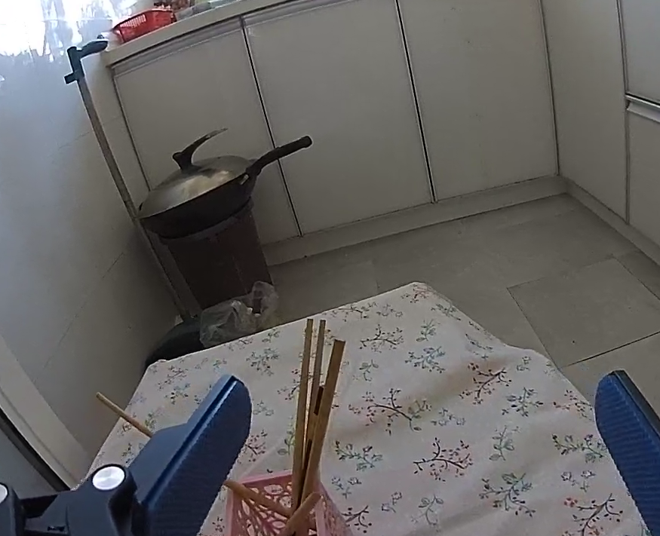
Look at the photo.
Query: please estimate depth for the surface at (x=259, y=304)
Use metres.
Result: Approximately 1.118 m
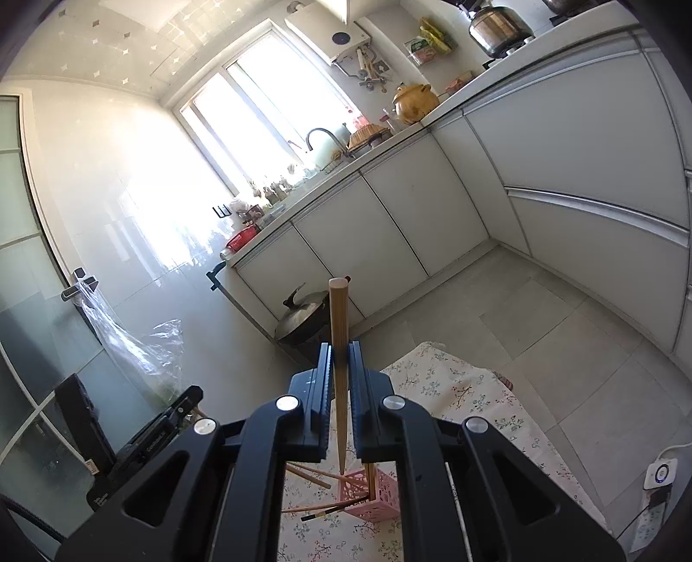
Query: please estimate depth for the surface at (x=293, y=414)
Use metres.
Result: Approximately 0.074 m
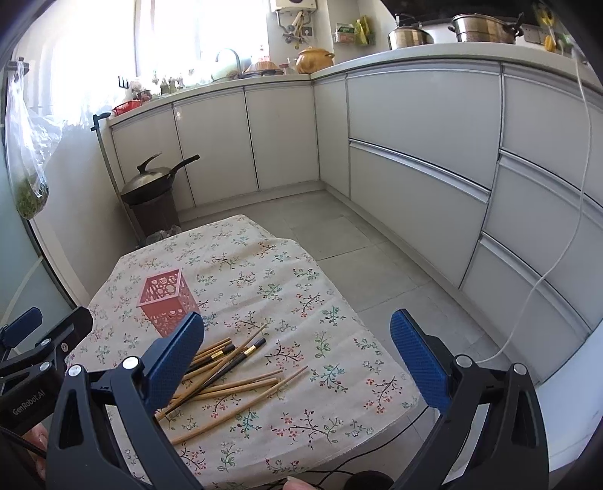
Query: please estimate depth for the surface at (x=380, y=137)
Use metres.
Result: Approximately 0.775 m
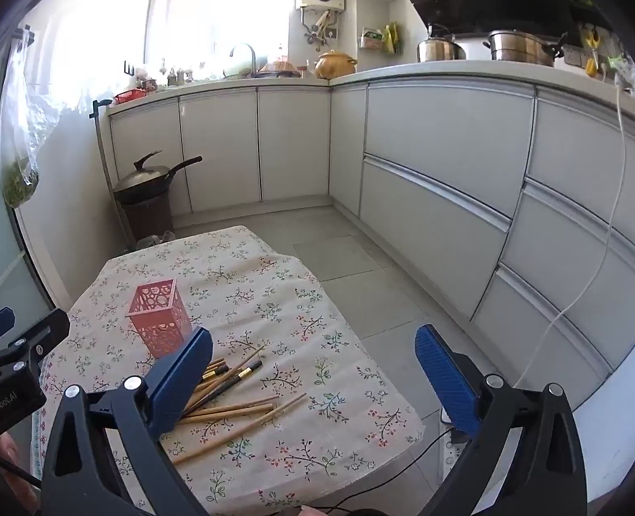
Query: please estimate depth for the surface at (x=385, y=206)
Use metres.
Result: Approximately 0.975 m
